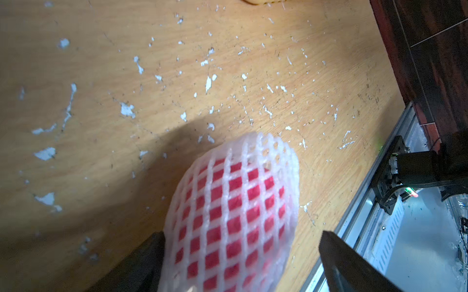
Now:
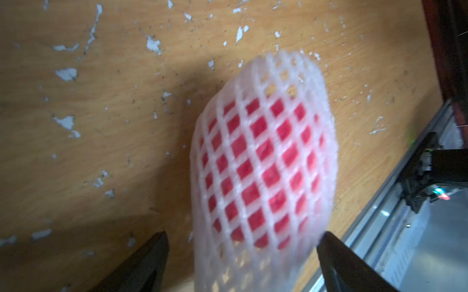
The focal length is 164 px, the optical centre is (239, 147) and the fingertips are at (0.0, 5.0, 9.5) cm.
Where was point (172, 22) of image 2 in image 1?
[143, 86]
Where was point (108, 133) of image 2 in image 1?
[89, 201]
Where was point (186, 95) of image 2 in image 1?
[162, 150]
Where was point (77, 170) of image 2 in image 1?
[61, 242]
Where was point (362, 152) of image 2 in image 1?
[334, 167]
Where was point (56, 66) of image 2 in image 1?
[35, 149]
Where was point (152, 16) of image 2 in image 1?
[124, 84]
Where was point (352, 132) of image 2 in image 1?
[323, 150]
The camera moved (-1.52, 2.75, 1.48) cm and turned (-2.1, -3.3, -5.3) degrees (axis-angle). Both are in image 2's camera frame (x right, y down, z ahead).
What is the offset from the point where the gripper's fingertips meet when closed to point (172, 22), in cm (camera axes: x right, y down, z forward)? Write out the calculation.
Match in image 1: (143, 86)
Lens distortion: small
Without the rotation = (143, 86) rotated by (2.1, 3.3, 5.3) degrees = (160, 73)
Disparity in y = 73 - 22 = 51 px
Pixels from centre = 73 - 147 = -74 px
Depth = (focal length · move down - pixels from centre · move ahead) / disparity = (164 · 2.75 - (-74) · 1.48) / 51 = (451 - (-109.52)) / 51 = 560.52 / 51 = 11.0 cm
Right of the camera ≈ -4.5 cm
Down from the camera ≈ -7.9 cm
Offset = (right, down, depth) - fingertips = (-4.5, -7.9, 11.0) - (0.0, 5.0, 9.5) = (-4.5, -12.9, 1.5) cm
Is that point where the fingertips would close? no
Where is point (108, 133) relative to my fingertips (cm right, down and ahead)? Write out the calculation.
Match in image 1: (89, 201)
Lens distortion: small, but non-square pixels can throw off triangulation
Depth ≈ 9.8 cm
Right of the camera = (x - centre x) · depth / focal length = (108 - 239) · 9.8 / 164 = -7.8 cm
Down from the camera = (y - centre y) · depth / focal length = (133 - 147) · 9.8 / 164 = -0.8 cm
Offset = (right, down, depth) - fingertips = (-7.8, -0.8, 9.8) - (0.0, 5.0, 9.5) = (-7.8, -5.8, 0.3) cm
Is that point where the fingertips would close? no
